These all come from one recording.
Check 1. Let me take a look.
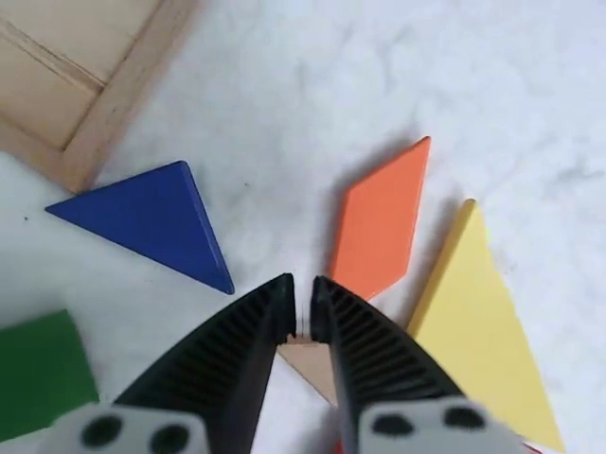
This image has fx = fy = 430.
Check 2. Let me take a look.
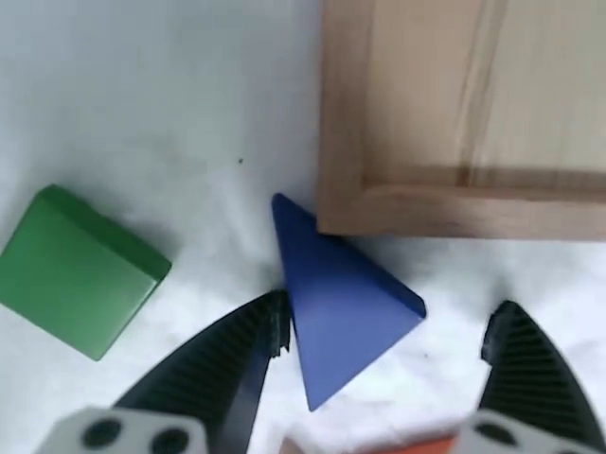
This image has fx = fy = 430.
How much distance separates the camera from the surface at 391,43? ~8.4 centimetres
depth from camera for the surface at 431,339 ~11.5 centimetres
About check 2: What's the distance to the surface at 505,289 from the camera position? ~10.6 centimetres
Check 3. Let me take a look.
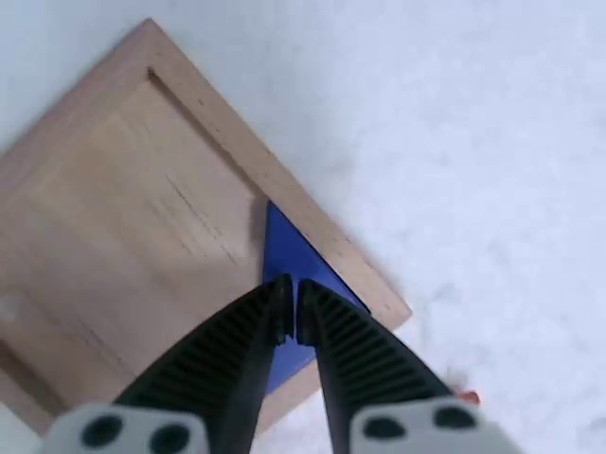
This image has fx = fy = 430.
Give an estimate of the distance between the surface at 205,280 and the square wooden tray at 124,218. ~3.5 centimetres
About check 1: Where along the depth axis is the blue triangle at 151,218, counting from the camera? ~14.1 centimetres
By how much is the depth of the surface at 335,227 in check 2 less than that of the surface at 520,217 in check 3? 5.7 centimetres
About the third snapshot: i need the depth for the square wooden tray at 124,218 ~14.8 centimetres
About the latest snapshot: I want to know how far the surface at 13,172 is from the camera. ~14.3 centimetres
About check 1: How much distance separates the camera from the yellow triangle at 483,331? ~15.1 centimetres
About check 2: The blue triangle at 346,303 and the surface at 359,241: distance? ~1.5 centimetres
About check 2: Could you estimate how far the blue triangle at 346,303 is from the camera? ~10.4 centimetres
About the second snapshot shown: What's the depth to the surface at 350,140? ~8.8 centimetres
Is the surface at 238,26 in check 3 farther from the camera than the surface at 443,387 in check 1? Yes
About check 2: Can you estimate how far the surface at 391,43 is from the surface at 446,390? ~9.4 centimetres
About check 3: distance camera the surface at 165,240 ~15.0 centimetres
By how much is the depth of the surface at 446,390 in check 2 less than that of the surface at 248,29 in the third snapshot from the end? 2.1 centimetres
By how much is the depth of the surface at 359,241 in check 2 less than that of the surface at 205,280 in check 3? 4.9 centimetres
